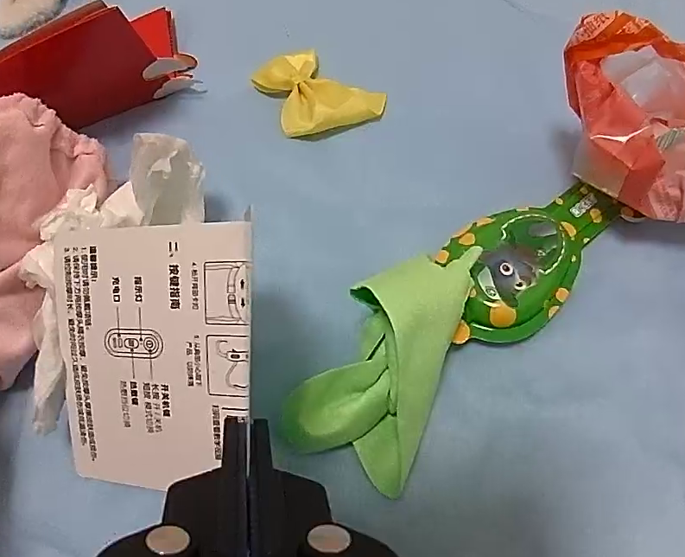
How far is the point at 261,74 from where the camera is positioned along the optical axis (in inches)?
9.91

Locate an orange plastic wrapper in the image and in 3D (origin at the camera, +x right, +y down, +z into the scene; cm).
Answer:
[675,127], at (11.5, -5.1, 15.0)

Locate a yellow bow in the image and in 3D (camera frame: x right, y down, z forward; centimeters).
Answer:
(316, 97), at (-1.0, -8.2, 23.3)

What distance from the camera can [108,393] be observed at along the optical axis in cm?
16.0

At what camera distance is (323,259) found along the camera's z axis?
0.202 m

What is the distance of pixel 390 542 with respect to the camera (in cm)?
15.1

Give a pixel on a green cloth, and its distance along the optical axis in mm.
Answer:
[381, 369], 164 mm

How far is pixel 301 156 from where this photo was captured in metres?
0.228

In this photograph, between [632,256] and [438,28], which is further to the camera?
[438,28]

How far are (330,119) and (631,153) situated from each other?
0.423 ft

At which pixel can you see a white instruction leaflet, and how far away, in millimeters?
(156, 343), 155 millimeters

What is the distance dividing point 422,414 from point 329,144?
125 mm

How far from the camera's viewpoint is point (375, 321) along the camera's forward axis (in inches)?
6.78

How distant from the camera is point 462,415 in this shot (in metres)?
0.168

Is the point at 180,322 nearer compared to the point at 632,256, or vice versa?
the point at 180,322

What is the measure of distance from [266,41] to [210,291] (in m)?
0.182

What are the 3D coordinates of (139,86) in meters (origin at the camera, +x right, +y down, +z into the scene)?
(-0.100, -0.100, 0.246)

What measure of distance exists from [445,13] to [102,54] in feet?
0.585

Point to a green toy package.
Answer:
(519,274)

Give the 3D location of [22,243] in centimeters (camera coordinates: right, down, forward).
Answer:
(-11.8, -1.4, 17.3)

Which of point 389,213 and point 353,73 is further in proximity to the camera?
point 353,73

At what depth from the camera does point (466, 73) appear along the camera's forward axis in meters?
0.237
